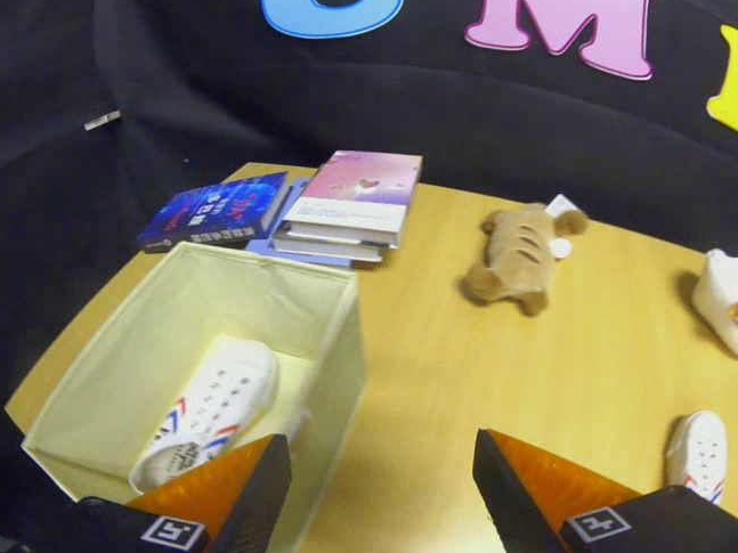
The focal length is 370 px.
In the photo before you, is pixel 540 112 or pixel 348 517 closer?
pixel 348 517

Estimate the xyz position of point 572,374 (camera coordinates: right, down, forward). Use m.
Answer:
(0.239, 0.131, 0.382)

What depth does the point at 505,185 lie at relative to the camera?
72.0cm

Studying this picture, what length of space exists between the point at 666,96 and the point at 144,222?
1.317 metres

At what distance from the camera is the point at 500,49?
1.706 ft

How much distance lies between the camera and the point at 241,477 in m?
0.101

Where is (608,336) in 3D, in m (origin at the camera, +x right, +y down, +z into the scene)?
(0.319, 0.090, 0.420)

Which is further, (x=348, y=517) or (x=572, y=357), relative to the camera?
(x=572, y=357)

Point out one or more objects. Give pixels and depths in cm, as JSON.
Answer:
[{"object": "storage box", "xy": [98, 404], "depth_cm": 25.8}]

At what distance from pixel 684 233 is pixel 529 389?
2.135 ft

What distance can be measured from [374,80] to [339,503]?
30.31 inches

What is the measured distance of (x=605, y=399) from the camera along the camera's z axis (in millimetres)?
349

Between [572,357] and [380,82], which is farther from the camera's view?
[380,82]

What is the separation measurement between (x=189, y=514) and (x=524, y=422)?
35.5cm

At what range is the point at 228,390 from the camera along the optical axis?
14.57 inches

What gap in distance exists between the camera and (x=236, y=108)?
772 millimetres

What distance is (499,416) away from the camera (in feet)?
1.148

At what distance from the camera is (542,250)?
0.479 meters
